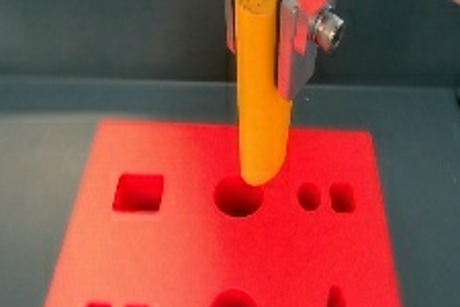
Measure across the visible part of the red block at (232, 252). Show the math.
True span ≈ 22.5 cm
Endpoints: (62, 252), (389, 252)
Apparent span = 389 - 62 = 327 px
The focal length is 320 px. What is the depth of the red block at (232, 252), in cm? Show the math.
Depth = focal length * true span / apparent span = 320 * 22.5 / 327 = 22.0 cm
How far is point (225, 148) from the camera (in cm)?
25.7
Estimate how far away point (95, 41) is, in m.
0.329
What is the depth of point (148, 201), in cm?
26.6
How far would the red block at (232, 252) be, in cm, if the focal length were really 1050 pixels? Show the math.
Depth = focal length * true span / apparent span = 1050 * 22.5 / 327 = 72.2 cm
